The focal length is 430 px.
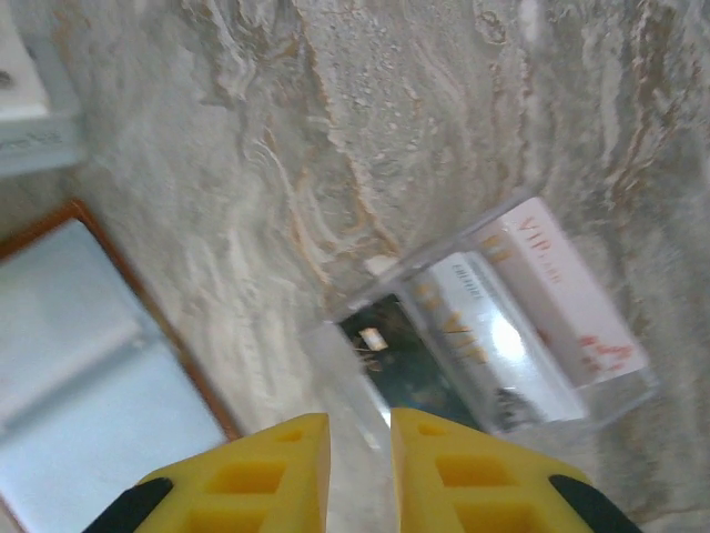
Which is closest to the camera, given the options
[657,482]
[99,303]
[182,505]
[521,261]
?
[182,505]

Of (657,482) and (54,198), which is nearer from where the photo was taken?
(54,198)

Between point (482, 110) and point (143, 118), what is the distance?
188 millimetres

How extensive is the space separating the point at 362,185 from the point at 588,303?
126 mm

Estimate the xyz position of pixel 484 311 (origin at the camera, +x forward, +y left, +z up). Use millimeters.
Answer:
(186, -55, -19)

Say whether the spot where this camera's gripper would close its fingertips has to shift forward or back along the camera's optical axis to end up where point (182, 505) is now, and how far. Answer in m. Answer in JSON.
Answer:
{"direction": "back", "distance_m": 0.035}

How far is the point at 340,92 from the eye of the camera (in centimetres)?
24.3

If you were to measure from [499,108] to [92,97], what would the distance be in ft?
0.74

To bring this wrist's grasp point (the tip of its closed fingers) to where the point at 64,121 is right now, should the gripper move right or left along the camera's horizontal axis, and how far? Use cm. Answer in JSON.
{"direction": "left", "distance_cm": 10.1}

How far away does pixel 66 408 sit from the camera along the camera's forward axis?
20.2 centimetres

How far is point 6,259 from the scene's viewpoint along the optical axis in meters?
0.21

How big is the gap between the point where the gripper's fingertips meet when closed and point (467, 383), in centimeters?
12.2

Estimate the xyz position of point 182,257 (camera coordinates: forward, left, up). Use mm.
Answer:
(226, 91, 5)

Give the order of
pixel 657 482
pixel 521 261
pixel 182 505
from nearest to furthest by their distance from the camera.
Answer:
pixel 182 505, pixel 521 261, pixel 657 482

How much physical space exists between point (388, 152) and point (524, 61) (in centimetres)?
10.2

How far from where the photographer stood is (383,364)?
200 millimetres

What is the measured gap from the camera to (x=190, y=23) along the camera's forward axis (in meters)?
0.24

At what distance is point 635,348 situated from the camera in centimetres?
18.0

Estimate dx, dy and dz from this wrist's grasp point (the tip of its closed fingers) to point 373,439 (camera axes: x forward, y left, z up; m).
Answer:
(0.136, -0.008, -0.056)

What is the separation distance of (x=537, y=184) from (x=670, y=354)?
0.417ft

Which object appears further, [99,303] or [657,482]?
[657,482]

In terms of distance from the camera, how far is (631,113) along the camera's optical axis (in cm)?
26.2

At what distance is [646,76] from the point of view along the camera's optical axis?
26.5cm

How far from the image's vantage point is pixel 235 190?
0.761 feet

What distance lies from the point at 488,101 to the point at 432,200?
0.07 meters

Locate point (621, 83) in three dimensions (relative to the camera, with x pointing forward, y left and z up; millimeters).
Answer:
(263, -163, 112)

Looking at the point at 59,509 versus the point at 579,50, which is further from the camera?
the point at 579,50
